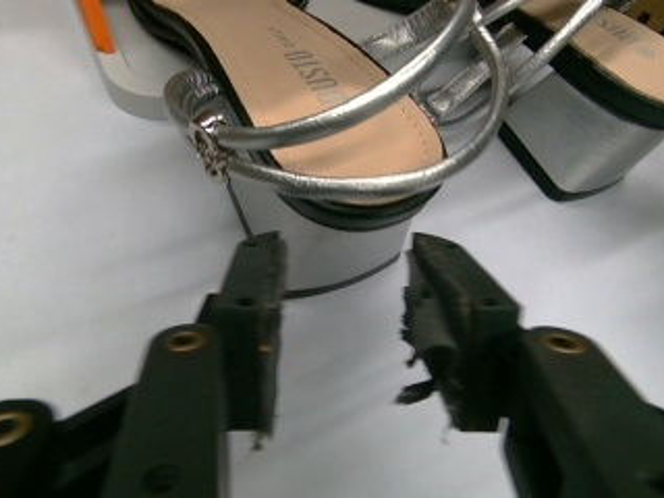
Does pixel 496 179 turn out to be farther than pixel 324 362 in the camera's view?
Yes

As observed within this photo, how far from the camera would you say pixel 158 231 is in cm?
15.2

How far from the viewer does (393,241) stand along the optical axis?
0.490 feet

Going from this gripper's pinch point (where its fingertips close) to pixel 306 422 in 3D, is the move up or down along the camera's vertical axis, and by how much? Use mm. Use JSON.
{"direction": "down", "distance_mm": 43}

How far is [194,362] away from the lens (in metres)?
0.065

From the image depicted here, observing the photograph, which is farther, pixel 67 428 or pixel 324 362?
pixel 324 362

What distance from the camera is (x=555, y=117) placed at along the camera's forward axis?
0.637 feet

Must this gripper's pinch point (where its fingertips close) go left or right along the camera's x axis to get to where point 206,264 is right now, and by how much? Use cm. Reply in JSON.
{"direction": "left", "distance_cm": 4.6}

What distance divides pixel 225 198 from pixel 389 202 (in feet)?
0.241

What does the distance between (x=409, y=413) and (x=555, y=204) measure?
0.117m

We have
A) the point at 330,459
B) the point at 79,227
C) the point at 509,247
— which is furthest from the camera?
the point at 509,247

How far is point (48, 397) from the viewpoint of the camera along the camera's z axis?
0.390ft

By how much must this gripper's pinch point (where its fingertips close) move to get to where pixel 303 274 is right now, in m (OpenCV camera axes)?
(-0.013, 0.001, 0.031)

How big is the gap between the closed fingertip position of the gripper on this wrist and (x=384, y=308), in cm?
4.5

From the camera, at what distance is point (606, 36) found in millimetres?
180

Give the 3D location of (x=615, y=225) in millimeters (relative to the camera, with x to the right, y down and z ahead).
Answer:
(122, -10, 199)

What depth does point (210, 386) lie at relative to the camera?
0.060 meters

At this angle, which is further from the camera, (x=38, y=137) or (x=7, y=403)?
(x=38, y=137)

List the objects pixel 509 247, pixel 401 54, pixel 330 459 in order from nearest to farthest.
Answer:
1. pixel 330 459
2. pixel 509 247
3. pixel 401 54

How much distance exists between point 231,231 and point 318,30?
7.4 cm

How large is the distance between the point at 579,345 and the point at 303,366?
0.282 feet

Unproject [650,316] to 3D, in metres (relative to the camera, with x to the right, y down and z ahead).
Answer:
(0.121, 0.026, 0.177)

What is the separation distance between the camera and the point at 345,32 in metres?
0.219

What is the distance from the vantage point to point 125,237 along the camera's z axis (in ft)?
0.486

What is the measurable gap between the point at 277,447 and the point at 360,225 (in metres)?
0.066

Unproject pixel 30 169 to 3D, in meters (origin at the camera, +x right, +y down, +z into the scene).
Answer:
(-0.107, -0.028, 0.154)

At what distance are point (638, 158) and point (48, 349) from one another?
0.226 m
